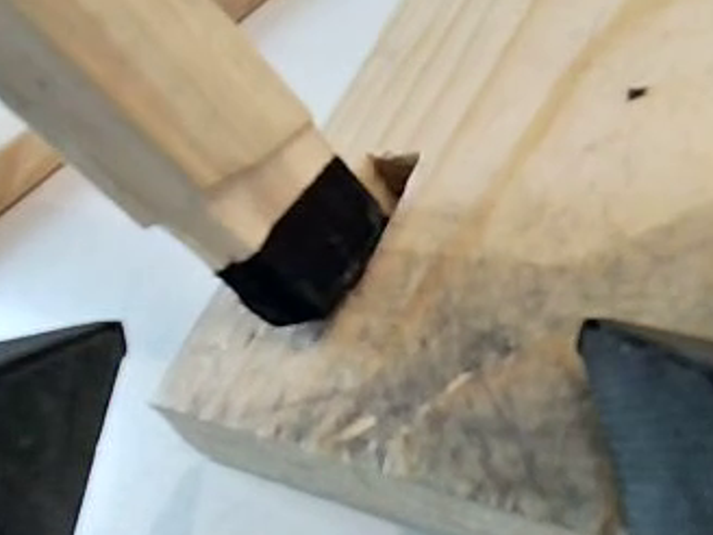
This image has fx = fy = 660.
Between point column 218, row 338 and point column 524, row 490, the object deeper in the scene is point column 218, row 338.
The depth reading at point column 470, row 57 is 15.9 cm.
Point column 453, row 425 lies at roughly 10.1 cm from the camera.
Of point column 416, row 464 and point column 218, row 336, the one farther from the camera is point column 218, row 336.
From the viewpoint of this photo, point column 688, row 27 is 13.8 cm away.
